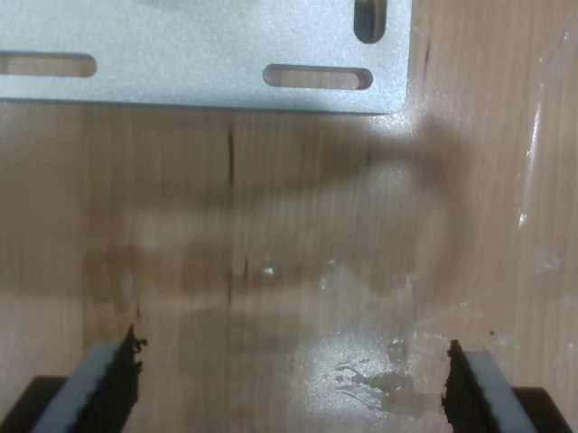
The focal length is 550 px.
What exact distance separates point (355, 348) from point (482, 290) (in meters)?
0.04

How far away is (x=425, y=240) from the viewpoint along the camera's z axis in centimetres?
16.7

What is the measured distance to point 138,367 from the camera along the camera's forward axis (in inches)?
6.46

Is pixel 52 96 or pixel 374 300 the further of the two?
pixel 374 300

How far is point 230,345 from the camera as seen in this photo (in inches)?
6.56

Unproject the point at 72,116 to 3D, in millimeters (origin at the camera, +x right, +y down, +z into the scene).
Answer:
(-59, -26, 147)

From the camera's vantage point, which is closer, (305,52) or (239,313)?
(305,52)

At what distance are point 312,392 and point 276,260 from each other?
0.146 ft

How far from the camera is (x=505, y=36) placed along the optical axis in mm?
157

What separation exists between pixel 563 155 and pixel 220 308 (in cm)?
11.2

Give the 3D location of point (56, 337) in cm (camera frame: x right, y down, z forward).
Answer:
(-6.9, 3.6, 16.0)

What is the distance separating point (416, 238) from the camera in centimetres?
16.6

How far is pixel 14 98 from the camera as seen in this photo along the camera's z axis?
0.14 m

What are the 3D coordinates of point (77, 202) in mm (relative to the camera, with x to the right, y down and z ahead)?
(-60, -3, 153)

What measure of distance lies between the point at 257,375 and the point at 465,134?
96 millimetres

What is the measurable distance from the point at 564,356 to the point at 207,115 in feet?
0.45

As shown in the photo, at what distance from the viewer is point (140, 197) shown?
0.507 feet

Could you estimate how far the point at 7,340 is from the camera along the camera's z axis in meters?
0.16

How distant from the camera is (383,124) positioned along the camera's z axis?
0.518 ft

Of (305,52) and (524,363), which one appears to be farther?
(524,363)

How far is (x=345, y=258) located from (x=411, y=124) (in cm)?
4.4
